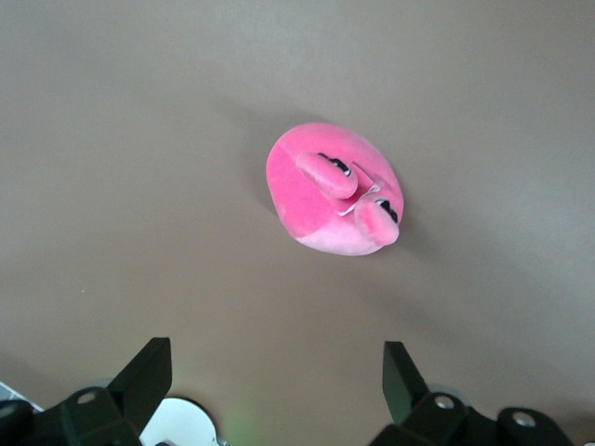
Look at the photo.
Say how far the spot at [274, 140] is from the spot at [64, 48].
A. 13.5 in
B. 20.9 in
A
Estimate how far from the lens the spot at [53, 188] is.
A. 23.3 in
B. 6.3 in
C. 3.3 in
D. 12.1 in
A
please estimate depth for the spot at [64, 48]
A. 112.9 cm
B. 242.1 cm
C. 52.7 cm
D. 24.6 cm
C
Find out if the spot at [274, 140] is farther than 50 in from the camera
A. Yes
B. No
B
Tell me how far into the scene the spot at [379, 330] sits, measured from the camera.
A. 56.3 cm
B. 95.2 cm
A
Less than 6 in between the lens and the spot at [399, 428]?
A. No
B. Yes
B
